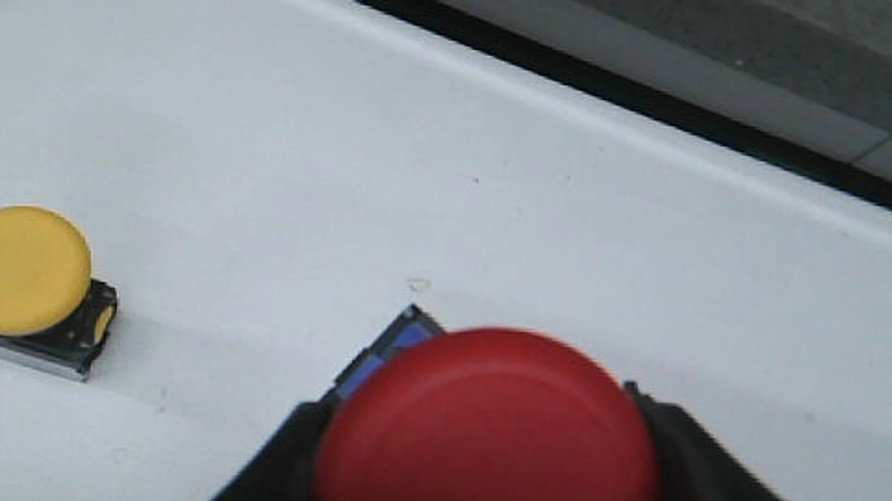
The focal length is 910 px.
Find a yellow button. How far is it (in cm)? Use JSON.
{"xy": [19, 262], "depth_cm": 25.7}
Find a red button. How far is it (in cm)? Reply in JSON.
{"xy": [488, 481], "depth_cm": 10.1}
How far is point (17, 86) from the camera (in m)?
0.349
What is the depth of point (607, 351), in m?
0.380
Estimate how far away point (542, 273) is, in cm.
38.4
